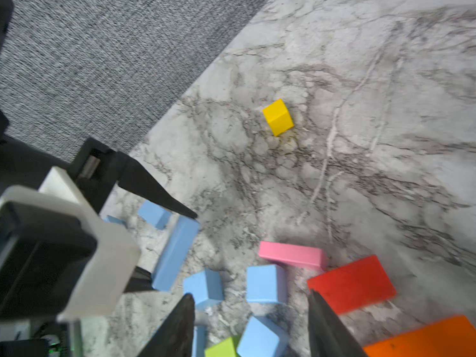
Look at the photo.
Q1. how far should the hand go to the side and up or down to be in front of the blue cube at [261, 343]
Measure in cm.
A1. 0.7cm to the right; 10.4cm down

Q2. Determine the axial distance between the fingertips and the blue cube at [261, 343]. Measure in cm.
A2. Approx. 4.3cm

